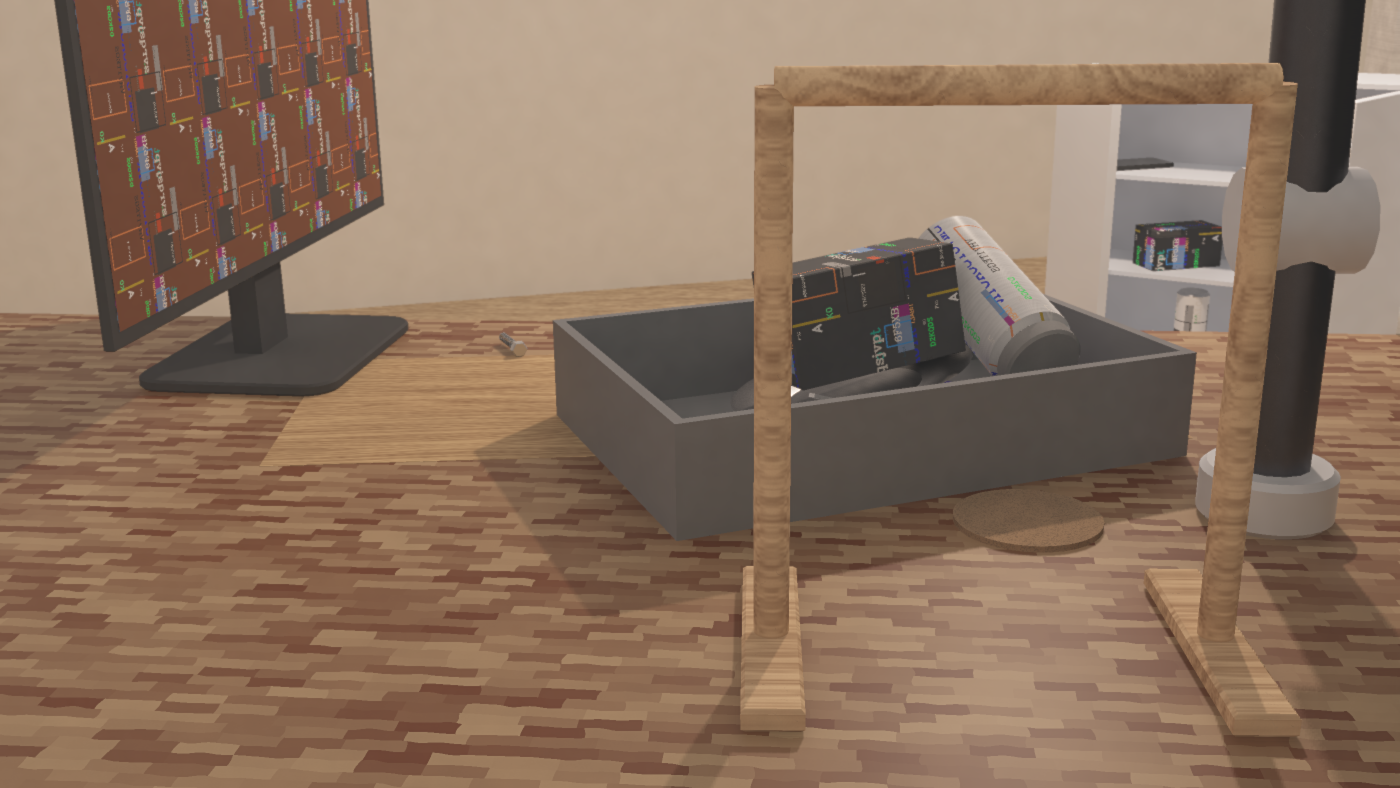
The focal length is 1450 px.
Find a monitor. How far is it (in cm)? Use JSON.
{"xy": [224, 178], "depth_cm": 113.8}
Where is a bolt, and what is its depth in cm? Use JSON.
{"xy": [514, 345], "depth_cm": 125.6}
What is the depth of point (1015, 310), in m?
1.00
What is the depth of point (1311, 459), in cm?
88.1
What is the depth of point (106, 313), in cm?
97.7
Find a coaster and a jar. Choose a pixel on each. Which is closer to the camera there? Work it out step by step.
Coaster: at (1028, 520), depth ≈ 89.5 cm
Jar: at (1003, 305), depth ≈ 100.9 cm
Compare the depths: 89.5 < 100.9
Closer to the camera: coaster
